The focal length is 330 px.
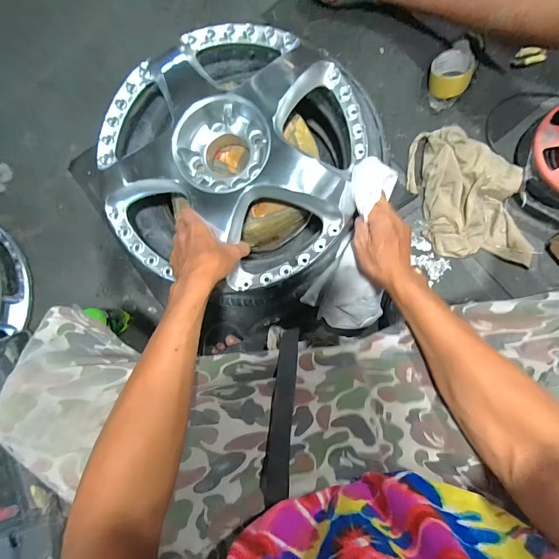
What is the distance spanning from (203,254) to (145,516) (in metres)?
0.26

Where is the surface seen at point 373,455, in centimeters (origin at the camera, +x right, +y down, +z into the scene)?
(10.1, 19.0, 35.3)

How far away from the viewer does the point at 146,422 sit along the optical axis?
296mm

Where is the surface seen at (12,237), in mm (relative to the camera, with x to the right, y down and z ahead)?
(-655, -102, 803)

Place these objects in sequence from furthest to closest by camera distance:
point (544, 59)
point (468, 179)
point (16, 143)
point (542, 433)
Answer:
point (16, 143) > point (544, 59) > point (468, 179) > point (542, 433)

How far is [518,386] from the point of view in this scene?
0.31 meters

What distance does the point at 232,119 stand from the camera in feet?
1.73

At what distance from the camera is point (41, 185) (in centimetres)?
83.1

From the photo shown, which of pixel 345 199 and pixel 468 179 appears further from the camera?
pixel 468 179

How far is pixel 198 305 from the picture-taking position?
1.221ft

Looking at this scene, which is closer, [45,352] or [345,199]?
[45,352]

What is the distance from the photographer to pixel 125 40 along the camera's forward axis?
0.83 metres

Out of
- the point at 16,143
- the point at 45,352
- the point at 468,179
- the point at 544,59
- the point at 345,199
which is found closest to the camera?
the point at 45,352

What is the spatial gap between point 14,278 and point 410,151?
3.250ft

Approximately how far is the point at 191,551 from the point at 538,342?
41.8 centimetres

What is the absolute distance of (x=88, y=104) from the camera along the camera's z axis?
2.644 ft

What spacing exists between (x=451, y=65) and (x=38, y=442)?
0.96 m

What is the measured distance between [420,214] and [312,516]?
62.2 centimetres

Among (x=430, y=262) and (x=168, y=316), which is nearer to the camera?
(x=168, y=316)

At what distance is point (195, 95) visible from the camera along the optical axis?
1.694ft

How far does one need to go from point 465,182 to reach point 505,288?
9.40 inches

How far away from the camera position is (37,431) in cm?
30.5

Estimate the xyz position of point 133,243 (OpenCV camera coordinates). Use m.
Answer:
(-0.240, -0.059, 0.540)
